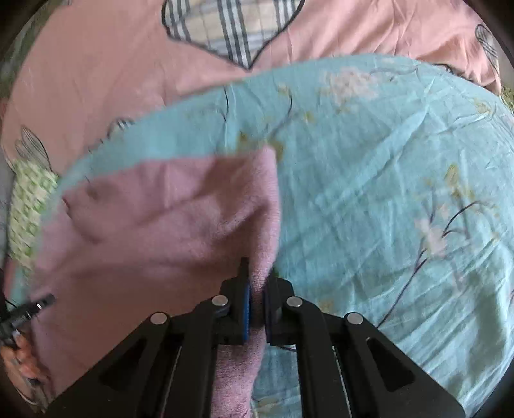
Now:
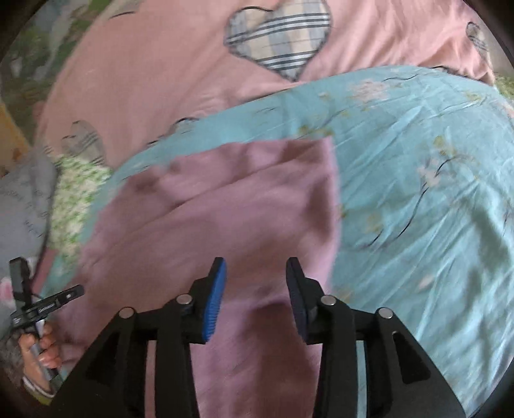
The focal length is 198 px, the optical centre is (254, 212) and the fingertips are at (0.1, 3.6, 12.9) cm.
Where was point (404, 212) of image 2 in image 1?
[383, 299]
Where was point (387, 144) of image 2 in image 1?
[375, 172]
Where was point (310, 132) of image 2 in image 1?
[254, 144]
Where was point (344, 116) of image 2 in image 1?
[308, 120]
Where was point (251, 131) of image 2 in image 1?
[180, 140]
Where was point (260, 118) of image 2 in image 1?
[193, 122]
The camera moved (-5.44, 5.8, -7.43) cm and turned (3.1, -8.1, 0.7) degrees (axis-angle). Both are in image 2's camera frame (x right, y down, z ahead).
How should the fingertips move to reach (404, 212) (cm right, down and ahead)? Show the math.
Same point in image 1: (383, 299)
Lens distortion: too large to triangulate
Estimated depth ≈ 15.3 cm
Right of the camera ≈ 14.8 cm
Down from the camera ≈ 0.0 cm
Offset = (right, down, depth) − fingertips = (14.8, 0.0, 15.3) − (0.1, 3.6, 12.9) = (14.7, -3.6, 2.4) cm
Between the fingers? no
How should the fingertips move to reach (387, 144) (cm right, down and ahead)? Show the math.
Same point in image 1: (375, 172)
Lens distortion: too large to triangulate
Estimated depth ≈ 19.0 cm
Right of the camera ≈ 16.2 cm
Down from the camera ≈ -8.2 cm
Offset = (right, down, depth) − fingertips = (16.2, -8.2, 19.0) − (0.1, 3.6, 12.9) = (16.1, -11.8, 6.1) cm
Between the fingers? no
